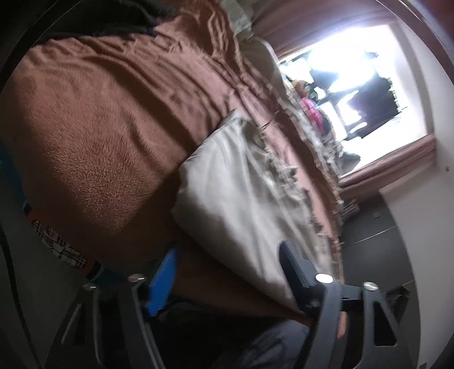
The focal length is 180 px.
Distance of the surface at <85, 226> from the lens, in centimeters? 8.6 centimeters
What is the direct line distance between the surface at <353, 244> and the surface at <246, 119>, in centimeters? 208.7 centimeters
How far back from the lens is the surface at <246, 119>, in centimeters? 29.9 centimeters
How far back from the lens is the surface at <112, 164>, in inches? 4.3 inches
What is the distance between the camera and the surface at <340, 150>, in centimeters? 179.5 centimeters
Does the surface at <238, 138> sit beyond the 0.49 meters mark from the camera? nope
